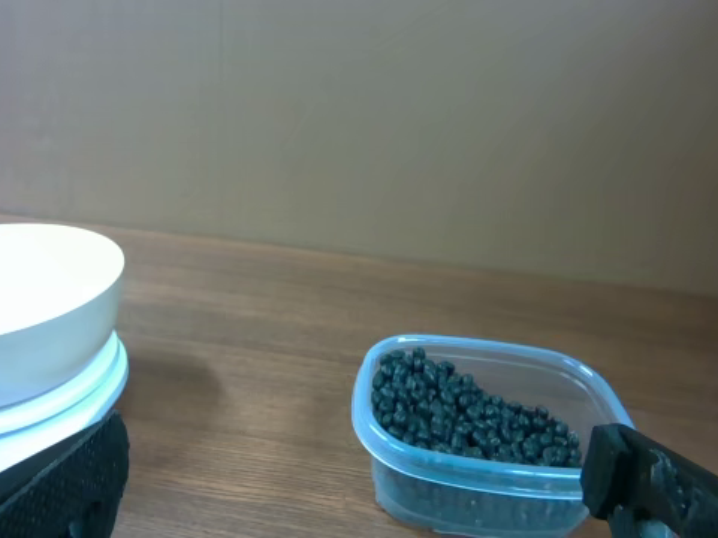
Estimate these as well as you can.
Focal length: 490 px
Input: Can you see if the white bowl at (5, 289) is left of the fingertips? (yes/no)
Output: yes
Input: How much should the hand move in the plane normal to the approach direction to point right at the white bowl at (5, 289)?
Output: left: 27.8 centimeters; down: 9.7 centimeters
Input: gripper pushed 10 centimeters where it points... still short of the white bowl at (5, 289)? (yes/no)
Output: yes
